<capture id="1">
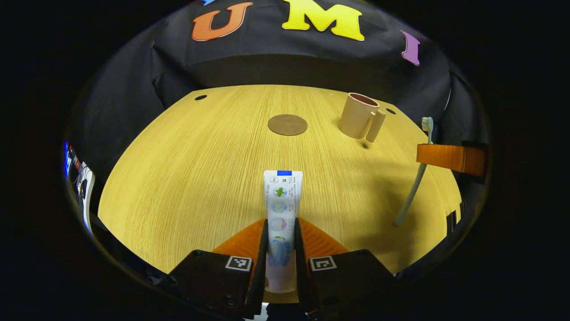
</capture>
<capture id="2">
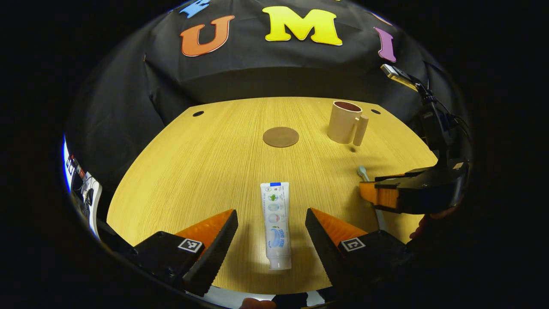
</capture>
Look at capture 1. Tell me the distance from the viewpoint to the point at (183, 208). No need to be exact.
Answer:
163 millimeters
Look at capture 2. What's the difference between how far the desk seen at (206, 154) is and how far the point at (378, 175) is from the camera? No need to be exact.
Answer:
70 millimeters
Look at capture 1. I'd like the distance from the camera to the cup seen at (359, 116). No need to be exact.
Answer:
242 millimeters
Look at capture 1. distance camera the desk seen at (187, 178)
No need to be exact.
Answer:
198 millimeters
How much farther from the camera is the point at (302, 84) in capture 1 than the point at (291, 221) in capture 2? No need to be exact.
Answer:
343 millimeters
